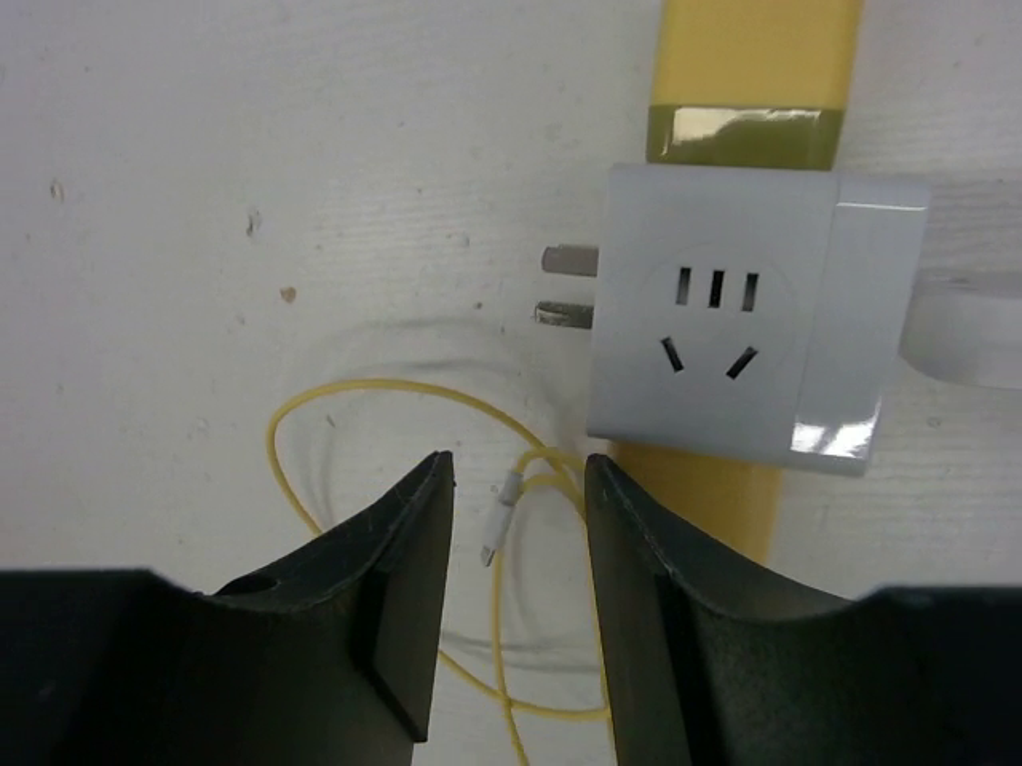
Query: gripper aperture needed for the white plastic cube socket @ 754,288?
[1] 1.4 in
[2] 2.3 in
Result: 2
Query: please estimate depth for the white plastic cube socket @ 754,288
[1] 2.4 in
[2] 4.8 in
Result: 2
